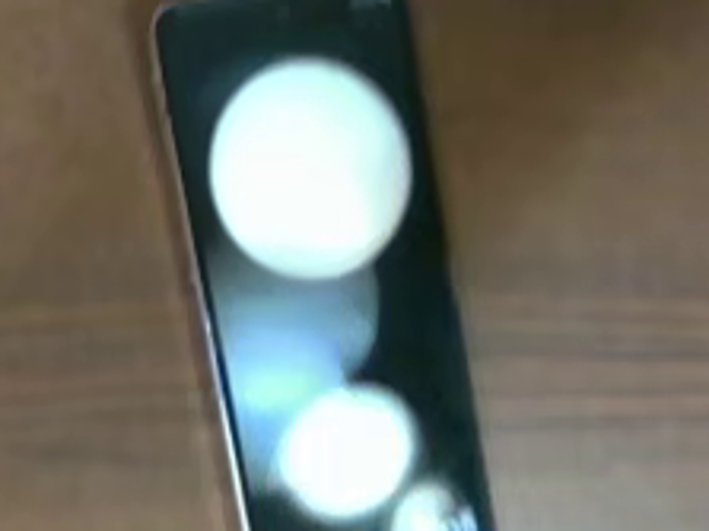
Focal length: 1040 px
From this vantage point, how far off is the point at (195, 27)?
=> 24.9 centimeters
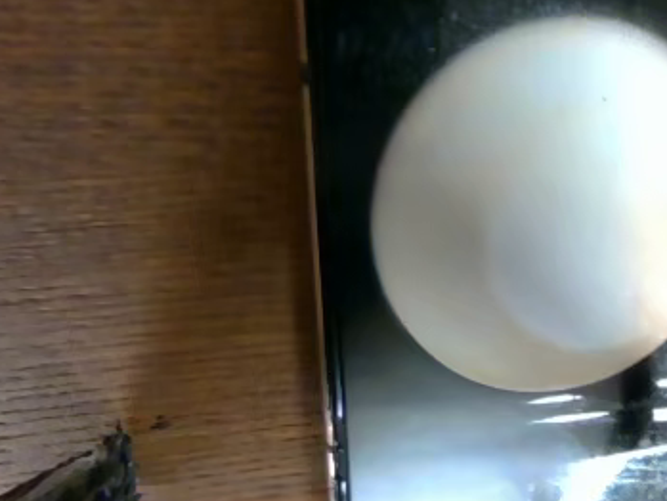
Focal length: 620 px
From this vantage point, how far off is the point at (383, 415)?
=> 9.8 centimeters
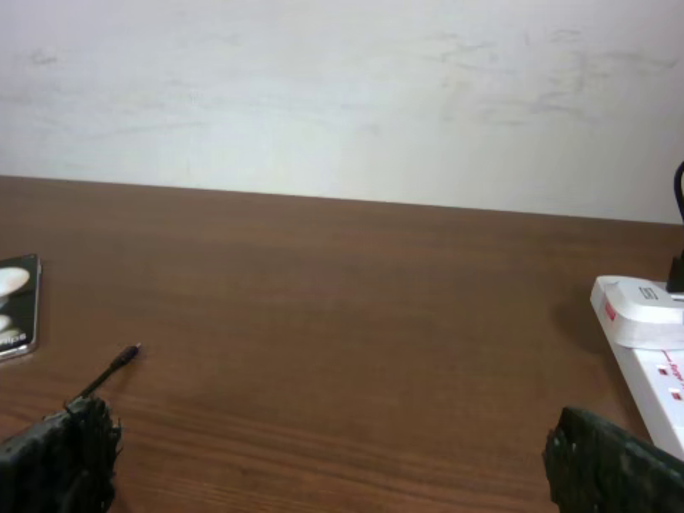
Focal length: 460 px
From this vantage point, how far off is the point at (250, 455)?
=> 28.6 centimeters
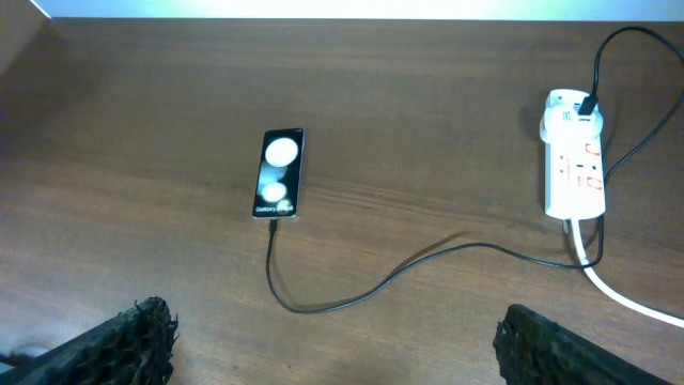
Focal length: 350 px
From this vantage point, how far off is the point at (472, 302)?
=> 43.3 centimeters
